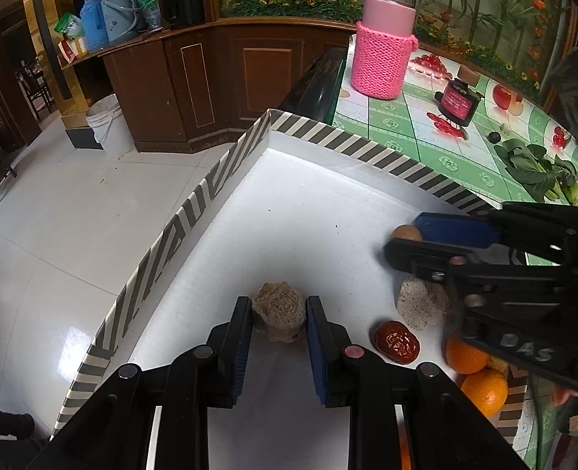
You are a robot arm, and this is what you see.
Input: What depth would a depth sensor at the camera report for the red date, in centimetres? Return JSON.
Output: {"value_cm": 11.3}
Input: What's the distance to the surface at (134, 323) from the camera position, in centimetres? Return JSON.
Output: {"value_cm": 9.9}
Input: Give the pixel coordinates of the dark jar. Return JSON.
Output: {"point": [457, 101]}
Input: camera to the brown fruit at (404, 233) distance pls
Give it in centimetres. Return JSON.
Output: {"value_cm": 14.0}
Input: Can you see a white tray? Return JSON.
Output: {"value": true}
